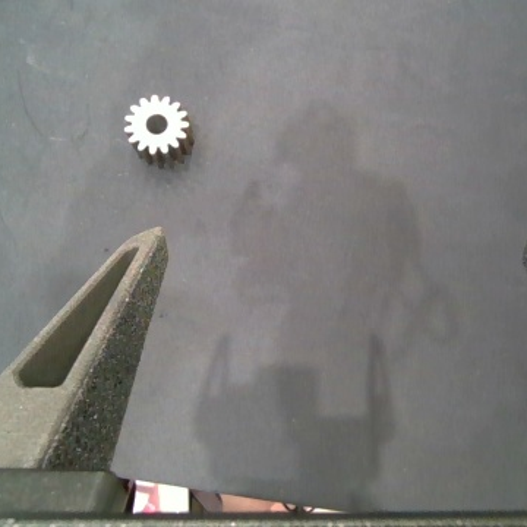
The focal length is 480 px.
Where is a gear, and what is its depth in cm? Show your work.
Pixel: (157, 129)
Edges: (150, 99), (166, 160)
Apparent size = sqrt((166 - 150)^2 + (160 - 99)^2) = 63 px
True size: about 4.3 cm
Depth = focal length * true size / apparent size = 480 * 4.3 / 63 = 32.8 cm
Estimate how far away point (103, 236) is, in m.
0.33
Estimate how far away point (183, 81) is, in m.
0.35
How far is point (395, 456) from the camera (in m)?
0.32
